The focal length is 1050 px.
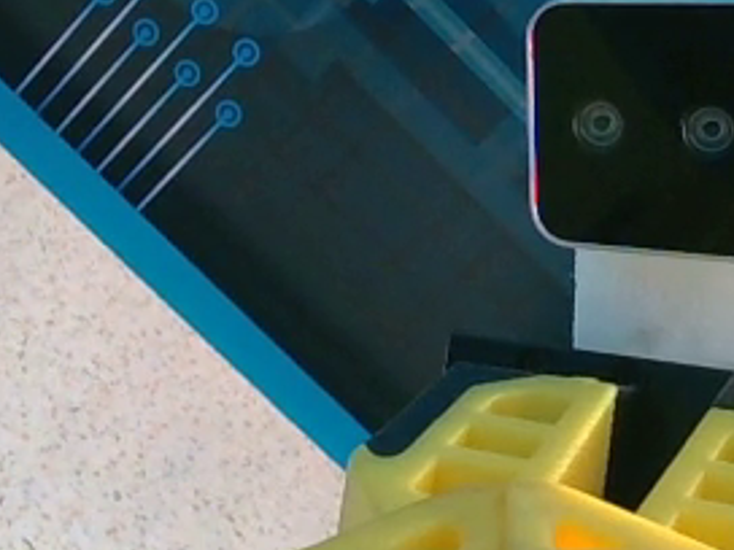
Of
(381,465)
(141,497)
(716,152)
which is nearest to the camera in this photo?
(381,465)

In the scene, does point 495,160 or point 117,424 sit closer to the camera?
point 117,424

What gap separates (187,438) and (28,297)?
0.377 ft

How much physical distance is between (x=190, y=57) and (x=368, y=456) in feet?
1.920

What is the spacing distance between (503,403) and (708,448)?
0.030 meters

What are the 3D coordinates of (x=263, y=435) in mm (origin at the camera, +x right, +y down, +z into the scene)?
(-60, 94, 654)

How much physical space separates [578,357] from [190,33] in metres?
0.551

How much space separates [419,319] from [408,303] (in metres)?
0.014

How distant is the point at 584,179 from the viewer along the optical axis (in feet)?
0.567

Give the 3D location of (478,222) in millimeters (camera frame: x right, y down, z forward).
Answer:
(73, -34, 678)

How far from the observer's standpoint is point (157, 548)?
0.543 m

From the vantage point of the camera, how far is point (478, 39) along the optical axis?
63.2 cm

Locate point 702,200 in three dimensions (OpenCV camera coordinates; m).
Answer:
(0.054, -0.012, 0.164)

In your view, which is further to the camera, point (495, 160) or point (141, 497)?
point (495, 160)

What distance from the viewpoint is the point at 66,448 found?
54.3cm

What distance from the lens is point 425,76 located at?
2.134ft

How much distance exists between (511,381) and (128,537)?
0.417 m

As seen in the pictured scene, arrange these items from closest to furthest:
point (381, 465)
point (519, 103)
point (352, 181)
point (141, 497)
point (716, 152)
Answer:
point (381, 465) → point (716, 152) → point (141, 497) → point (519, 103) → point (352, 181)

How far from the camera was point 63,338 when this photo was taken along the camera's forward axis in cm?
59.2

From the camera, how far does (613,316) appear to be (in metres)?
0.180

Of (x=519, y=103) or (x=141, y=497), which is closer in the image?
(x=141, y=497)

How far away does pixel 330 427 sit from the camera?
28.35 inches

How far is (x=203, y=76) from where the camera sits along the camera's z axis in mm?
687
